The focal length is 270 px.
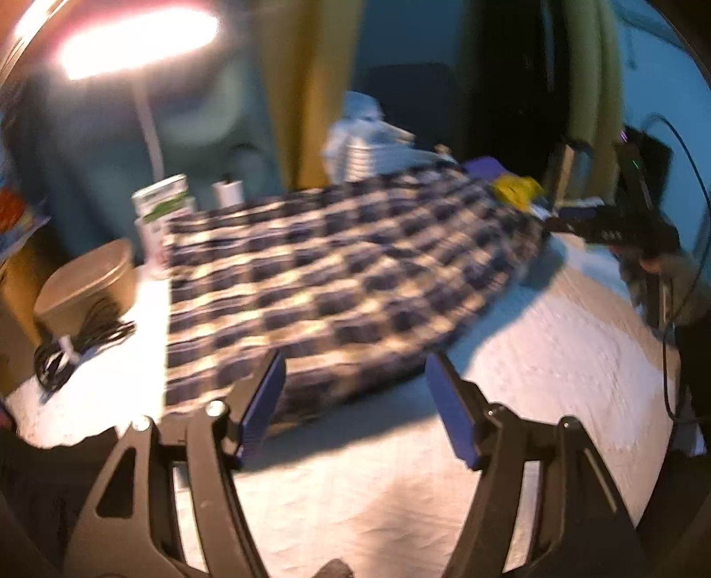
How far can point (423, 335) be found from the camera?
0.191 meters

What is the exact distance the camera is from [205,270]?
0.257 metres

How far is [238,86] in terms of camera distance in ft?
0.791

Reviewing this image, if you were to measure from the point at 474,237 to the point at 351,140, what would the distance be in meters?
0.207

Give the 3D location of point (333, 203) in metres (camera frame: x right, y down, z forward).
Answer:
(-0.024, -0.104, 0.326)

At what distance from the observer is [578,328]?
0.204 meters

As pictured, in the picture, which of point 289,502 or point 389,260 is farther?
point 389,260

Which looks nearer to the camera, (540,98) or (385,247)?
(385,247)

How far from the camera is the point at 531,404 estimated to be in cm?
15.5

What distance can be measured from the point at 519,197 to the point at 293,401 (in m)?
0.436

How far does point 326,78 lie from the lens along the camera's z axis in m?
0.299

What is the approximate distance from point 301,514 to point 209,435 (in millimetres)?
98

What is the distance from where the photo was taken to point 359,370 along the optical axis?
0.519 feet

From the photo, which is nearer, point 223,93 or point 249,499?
point 249,499

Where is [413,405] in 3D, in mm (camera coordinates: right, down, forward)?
(41, 79, 168)

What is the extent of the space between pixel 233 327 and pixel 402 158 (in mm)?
323

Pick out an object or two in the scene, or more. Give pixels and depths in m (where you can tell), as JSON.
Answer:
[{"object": "green-and-white carton", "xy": [160, 205], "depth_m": 0.251}, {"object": "lamp", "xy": [133, 40]}, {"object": "beige tub", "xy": [84, 284]}, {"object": "black cable coil", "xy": [75, 342]}, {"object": "white textured cloth", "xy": [533, 355], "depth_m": 0.189}, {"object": "blue-and-cream plaid pants", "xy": [337, 276], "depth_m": 0.247}]

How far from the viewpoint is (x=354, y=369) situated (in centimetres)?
15.7
